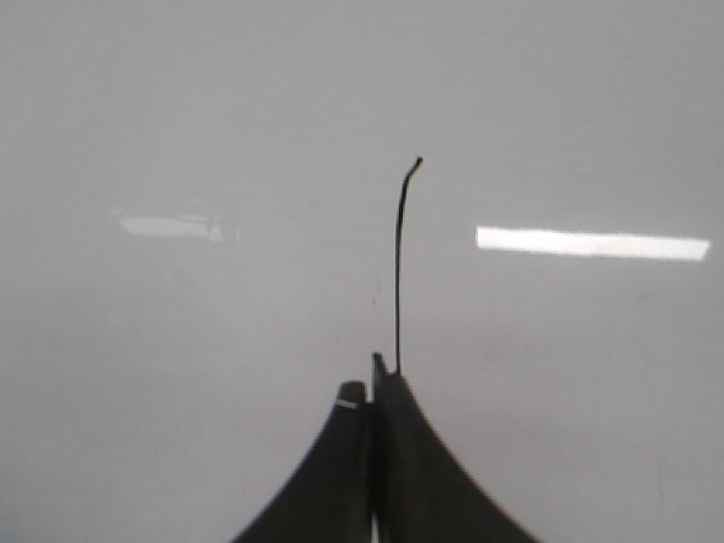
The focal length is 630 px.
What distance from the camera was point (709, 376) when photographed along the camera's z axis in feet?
1.172

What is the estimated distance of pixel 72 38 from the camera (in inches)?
18.48

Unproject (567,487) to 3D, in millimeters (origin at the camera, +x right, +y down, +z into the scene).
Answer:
(121, 127, 375)

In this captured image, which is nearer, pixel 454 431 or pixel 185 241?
pixel 454 431

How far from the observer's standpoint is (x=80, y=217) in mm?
464

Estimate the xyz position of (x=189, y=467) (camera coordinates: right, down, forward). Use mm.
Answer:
(-118, 133, 435)

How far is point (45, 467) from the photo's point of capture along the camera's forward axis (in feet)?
1.526

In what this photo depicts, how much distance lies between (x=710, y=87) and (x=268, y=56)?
0.902ft

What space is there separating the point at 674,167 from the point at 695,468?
17.1cm

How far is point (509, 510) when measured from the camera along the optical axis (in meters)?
0.383

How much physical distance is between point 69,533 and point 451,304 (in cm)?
32.1

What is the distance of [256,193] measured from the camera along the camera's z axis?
1.400ft

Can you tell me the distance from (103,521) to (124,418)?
2.93 inches

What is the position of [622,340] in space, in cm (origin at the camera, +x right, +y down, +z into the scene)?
(15.2, 4.0, 36.9)

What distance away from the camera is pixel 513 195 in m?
0.385

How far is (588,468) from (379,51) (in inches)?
11.33

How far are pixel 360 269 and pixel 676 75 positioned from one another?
0.719 ft

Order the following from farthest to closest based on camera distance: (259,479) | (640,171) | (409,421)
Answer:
(259,479) > (640,171) > (409,421)

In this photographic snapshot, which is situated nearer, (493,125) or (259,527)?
(259,527)

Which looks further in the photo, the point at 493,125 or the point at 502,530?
the point at 493,125

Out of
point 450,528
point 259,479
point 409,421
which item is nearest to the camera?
point 450,528

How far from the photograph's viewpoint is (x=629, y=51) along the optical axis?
370 mm

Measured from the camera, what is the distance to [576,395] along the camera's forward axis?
14.75 inches
